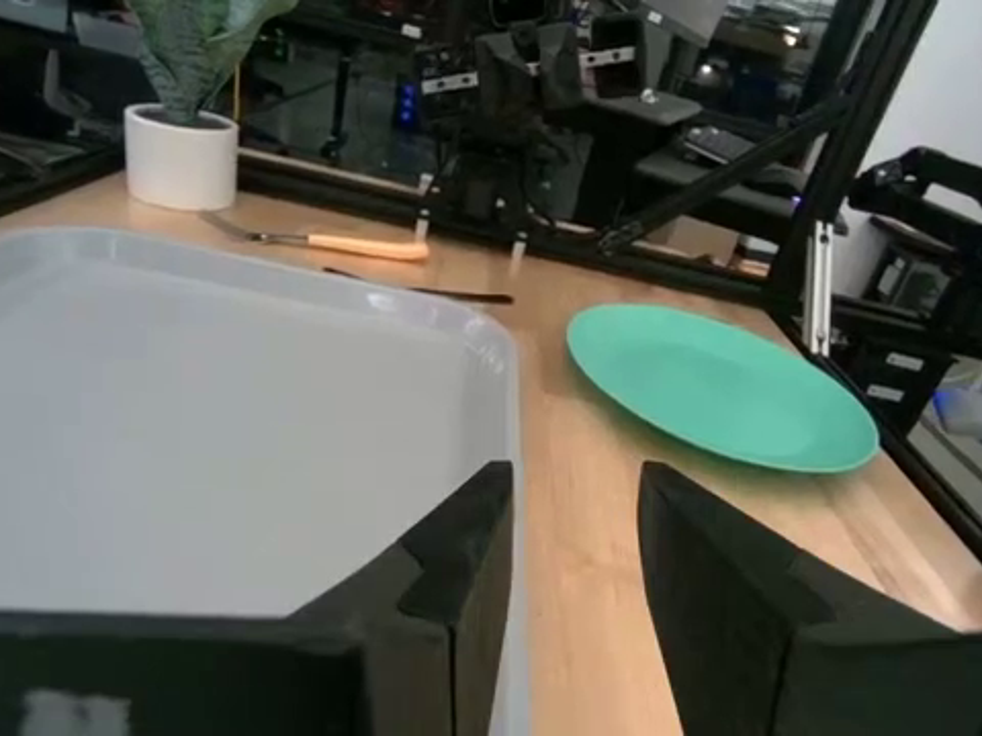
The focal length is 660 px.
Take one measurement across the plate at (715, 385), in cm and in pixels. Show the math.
Physical span ≈ 25.7 cm
Edge pixels: (572, 321), (871, 457)
Span in pixels = √((871 - 572)² + (457 - 321)²) = 328 px
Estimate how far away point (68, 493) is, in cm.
29.0
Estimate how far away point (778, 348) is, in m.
0.651
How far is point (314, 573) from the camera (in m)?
0.286
